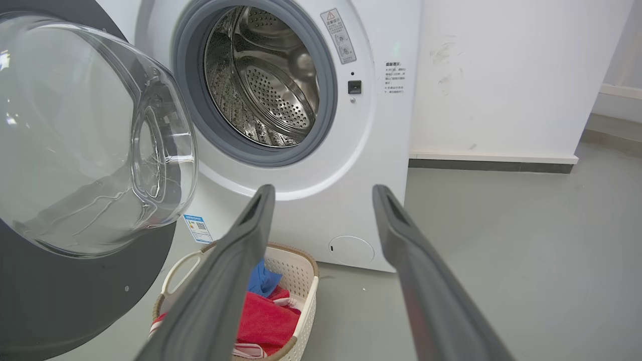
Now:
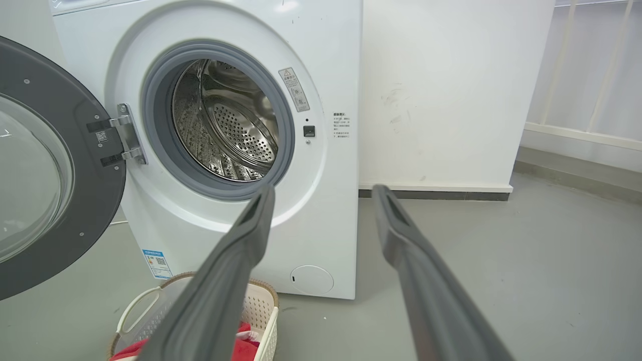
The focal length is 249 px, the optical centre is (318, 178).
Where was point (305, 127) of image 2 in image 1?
[349, 82]
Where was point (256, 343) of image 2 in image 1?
[295, 310]
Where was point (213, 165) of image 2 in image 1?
[248, 132]
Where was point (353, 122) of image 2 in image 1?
[410, 73]
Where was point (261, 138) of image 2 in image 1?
[295, 103]
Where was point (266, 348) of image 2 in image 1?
[307, 318]
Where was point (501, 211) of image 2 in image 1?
[560, 185]
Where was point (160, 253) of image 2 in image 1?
[200, 219]
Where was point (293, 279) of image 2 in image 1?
[331, 248]
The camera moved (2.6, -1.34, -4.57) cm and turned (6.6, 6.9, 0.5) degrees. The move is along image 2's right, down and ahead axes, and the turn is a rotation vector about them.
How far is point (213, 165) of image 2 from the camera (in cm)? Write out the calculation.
Match in image 1: (248, 132)
Lens distortion: small
With the camera's turn undone = (248, 132) rotated by (-6.6, -6.9, -0.5) degrees = (215, 161)
Parallax in y = 161 - 165 = -4 px, too small to triangulate
Depth by eye ≈ 71.9 cm
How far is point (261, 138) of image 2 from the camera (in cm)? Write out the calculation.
Match in image 1: (295, 103)
Lens distortion: small
With the camera's turn undone = (295, 103) rotated by (-6.6, -6.9, -0.5) degrees = (265, 133)
Parallax in y = 133 - 138 = -5 px, too small to triangulate
Depth by eye ≈ 90.1 cm
